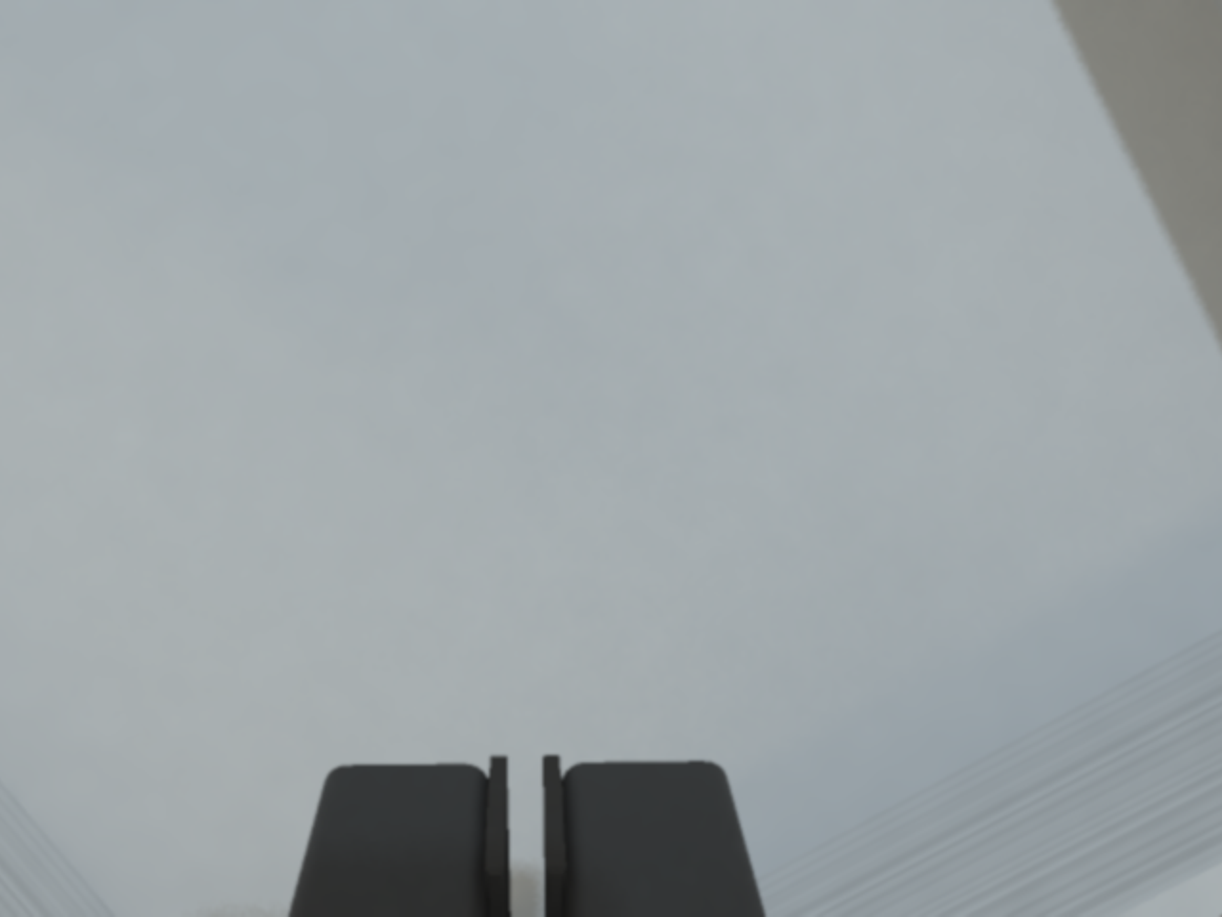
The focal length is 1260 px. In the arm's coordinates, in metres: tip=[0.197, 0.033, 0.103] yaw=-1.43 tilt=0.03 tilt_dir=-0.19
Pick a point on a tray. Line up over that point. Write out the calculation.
Tray: at (506, 440)
Going straight down, the gripper lands at: (519, 527)
Offset right in the image ≈ -0.002 m
Offset up in the image ≈ 0.013 m
Image right, in the arm's axes = (cos(yaw), sin(yaw)) = (cos(-1.43), sin(-1.43)) = (0.140, -0.990)
Image up, in the arm's axes = (-sin(yaw), cos(yaw)) = (0.990, 0.140)
Move = offset right × image right + offset up × image up = -0.002 × (0.140, -0.990) + 0.013 × (0.990, 0.140) = (0.013, 0.004) m
New position = tip + move = (0.197, 0.033) + (0.013, 0.004) = (0.210, 0.037) m
Distance to move = √(0.013² + 0.004²) = 0.014 m
Already lined up (within 0.02 m)? 0.014 < 0.02, so yes
